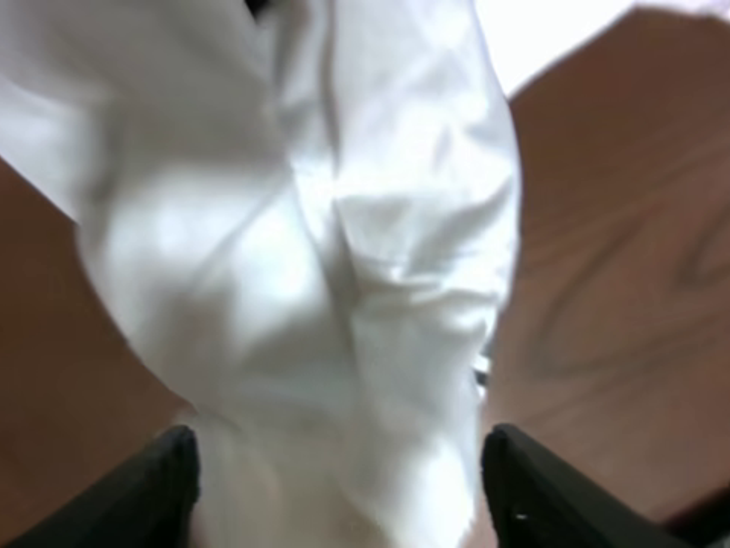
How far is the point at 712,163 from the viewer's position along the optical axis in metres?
0.26

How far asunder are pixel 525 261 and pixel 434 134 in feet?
0.37

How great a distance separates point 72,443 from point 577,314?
262mm

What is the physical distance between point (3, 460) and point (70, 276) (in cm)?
9.5

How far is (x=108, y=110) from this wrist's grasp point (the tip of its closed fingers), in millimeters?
167

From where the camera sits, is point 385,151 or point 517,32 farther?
point 517,32

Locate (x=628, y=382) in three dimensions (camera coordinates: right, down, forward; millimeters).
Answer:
(150, 62, 288)

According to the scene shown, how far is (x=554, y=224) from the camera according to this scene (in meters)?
0.25

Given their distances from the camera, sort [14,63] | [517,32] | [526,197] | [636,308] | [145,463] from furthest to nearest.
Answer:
[636,308], [526,197], [517,32], [14,63], [145,463]

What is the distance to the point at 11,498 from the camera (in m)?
0.22

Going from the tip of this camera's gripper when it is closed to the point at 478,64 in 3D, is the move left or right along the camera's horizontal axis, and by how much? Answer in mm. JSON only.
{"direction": "right", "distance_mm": 41}

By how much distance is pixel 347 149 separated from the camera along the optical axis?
0.17 metres

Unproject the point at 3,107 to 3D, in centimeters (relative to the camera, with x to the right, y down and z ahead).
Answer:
(-14.3, -6.6, 18.7)

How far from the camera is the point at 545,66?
232mm

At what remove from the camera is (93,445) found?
22.7 cm

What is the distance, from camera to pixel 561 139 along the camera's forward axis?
24.2 cm

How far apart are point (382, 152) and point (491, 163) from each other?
3.7cm

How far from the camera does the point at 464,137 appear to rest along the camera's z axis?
0.17 meters

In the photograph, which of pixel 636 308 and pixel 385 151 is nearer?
pixel 385 151

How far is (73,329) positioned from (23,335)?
2.1 centimetres

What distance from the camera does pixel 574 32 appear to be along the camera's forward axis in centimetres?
23.1

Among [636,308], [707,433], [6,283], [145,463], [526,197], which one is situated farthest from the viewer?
[707,433]

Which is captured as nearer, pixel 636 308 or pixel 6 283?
pixel 6 283

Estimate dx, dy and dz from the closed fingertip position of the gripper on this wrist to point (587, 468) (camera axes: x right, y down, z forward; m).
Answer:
(0.137, 0.081, 0.201)

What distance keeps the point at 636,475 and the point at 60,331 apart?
1.084 ft

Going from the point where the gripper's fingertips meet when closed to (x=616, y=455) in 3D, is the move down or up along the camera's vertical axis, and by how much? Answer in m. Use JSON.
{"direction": "down", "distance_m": 0.075}

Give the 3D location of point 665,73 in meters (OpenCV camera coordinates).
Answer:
(0.146, -0.098, 0.246)
